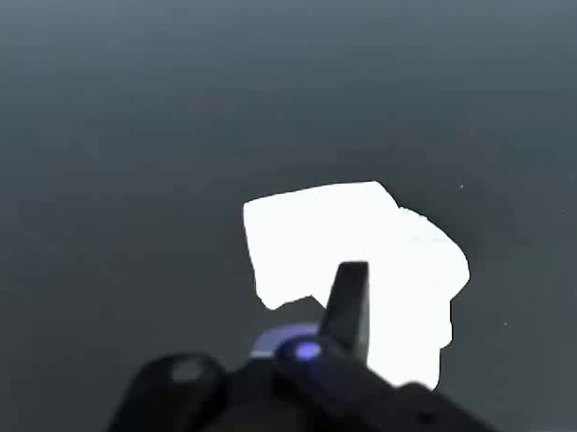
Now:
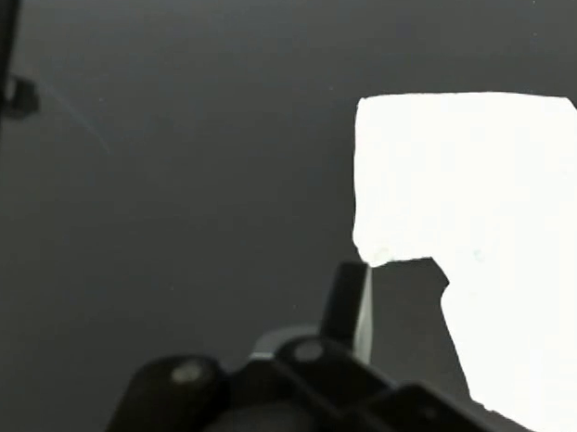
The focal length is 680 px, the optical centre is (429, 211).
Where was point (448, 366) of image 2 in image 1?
hidden
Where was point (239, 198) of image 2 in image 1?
[173, 280]
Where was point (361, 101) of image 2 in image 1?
[245, 204]
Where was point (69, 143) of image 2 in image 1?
[45, 264]
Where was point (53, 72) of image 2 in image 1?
[27, 219]
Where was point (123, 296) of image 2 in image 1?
[100, 362]
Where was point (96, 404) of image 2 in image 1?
out of view
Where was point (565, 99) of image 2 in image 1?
[374, 182]
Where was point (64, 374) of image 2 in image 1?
[62, 428]
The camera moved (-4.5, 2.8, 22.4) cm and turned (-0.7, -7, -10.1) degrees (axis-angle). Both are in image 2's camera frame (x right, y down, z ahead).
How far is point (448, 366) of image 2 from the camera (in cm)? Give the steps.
Same point in image 1: hidden, so can't triangulate
Estimated depth ≈ 46.1 cm
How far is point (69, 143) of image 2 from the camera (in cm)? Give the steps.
Same point in image 1: (45, 264)
Lens distortion: small
With the camera's turn undone = (45, 264) rotated by (0.7, 7, 10.1) degrees = (145, 196)
Disparity in x = 145 - 69 = 76 px
Pixels from centre = 145 - 429 = -284 px
Depth = (focal length · move right - pixels from centre · move ahead) / disparity = (680 · (-4.5) - (-284) · 22.4) / 76 = (-3060 - (-6361.6)) / 76 = 3301.6 / 76 = 43.4 cm
